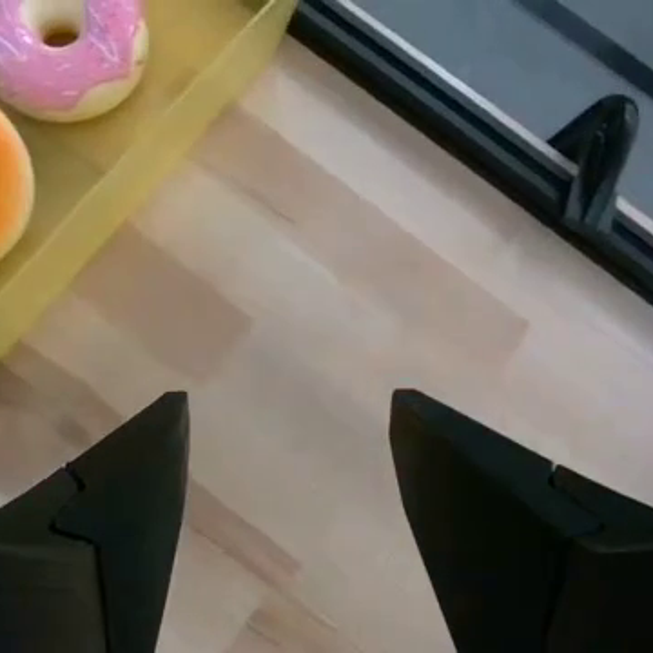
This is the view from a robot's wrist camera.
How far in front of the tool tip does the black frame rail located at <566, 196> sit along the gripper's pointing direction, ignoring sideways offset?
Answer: Close to 8.3 in.
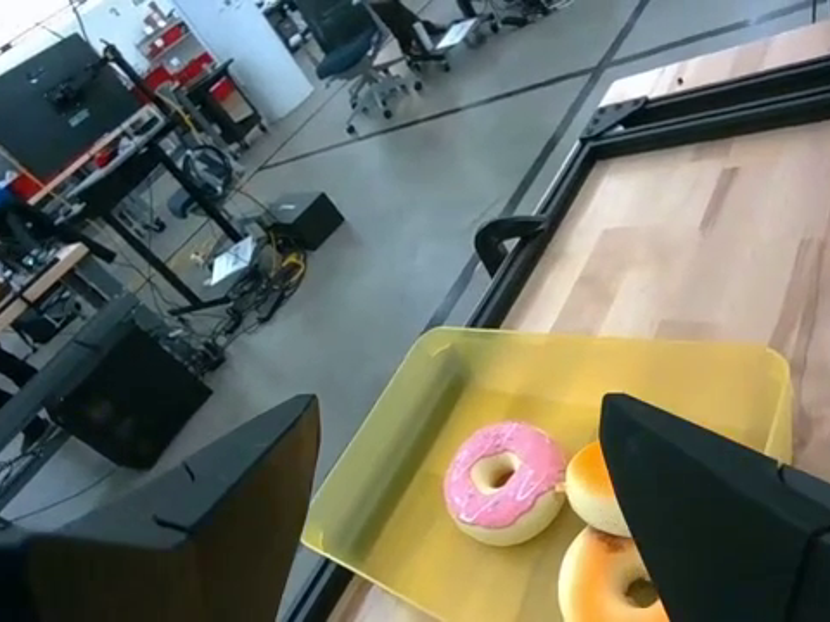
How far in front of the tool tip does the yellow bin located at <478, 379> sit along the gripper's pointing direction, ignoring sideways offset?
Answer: Close to 12.4 in.
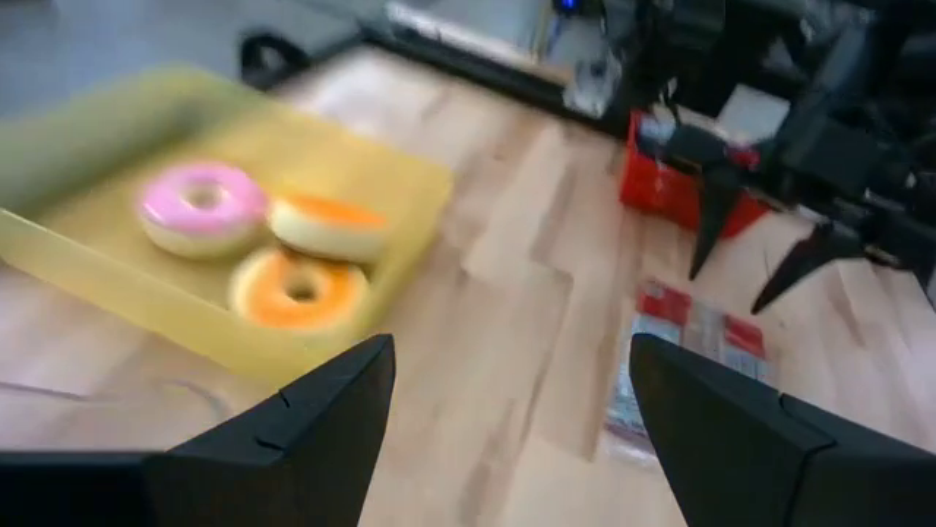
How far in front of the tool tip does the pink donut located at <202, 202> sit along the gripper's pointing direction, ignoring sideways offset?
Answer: Close to 9.3 in.
